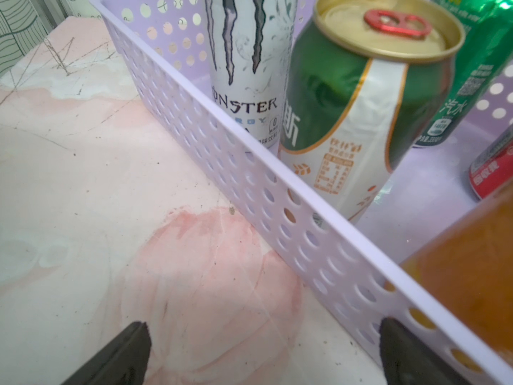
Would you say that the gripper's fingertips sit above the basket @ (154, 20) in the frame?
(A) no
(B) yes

(A)

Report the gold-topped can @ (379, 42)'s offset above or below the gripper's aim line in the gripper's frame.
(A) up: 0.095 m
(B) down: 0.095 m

(A)

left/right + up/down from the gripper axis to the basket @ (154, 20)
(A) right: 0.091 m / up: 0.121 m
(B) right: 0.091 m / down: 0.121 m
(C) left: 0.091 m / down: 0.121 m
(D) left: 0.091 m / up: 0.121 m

(D)

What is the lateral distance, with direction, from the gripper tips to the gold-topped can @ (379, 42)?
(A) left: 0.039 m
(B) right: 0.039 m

(B)

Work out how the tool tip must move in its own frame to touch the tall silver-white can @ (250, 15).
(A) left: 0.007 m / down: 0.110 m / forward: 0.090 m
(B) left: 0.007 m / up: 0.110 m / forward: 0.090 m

(B)

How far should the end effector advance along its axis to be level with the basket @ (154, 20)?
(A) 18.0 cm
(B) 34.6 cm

(A)

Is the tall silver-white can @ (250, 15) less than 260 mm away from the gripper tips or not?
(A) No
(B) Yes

(B)

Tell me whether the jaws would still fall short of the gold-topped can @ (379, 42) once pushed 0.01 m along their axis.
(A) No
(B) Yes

(B)

